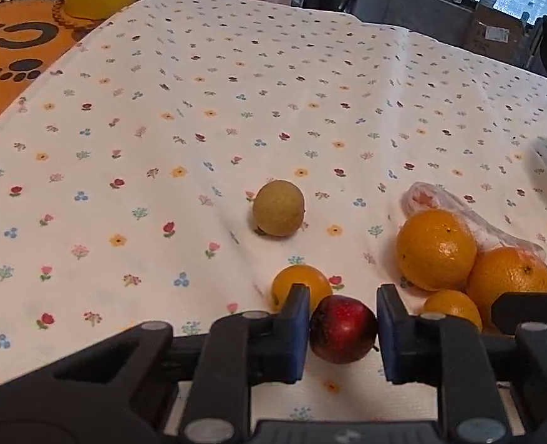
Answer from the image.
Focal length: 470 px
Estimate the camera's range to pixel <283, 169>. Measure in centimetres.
The depth is 27.1 cm.

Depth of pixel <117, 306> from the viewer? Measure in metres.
Around 0.184 m.

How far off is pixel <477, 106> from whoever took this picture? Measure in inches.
It's about 15.1 in away.

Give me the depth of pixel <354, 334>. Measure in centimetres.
I'd estimate 12.8 cm.

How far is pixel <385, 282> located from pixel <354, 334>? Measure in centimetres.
The distance is about 9.4 cm.

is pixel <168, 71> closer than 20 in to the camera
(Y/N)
Y.

